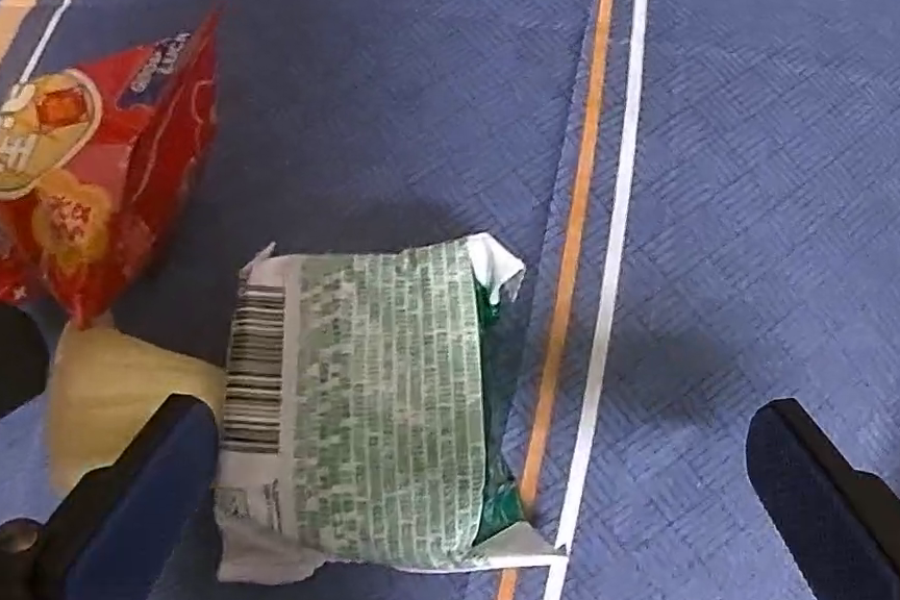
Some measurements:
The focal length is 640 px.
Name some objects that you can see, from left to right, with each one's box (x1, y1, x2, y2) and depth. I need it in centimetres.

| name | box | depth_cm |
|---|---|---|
| yellow round object | [46, 322, 226, 493] | 10.5 |
| green snack packet | [216, 233, 555, 583] | 10.7 |

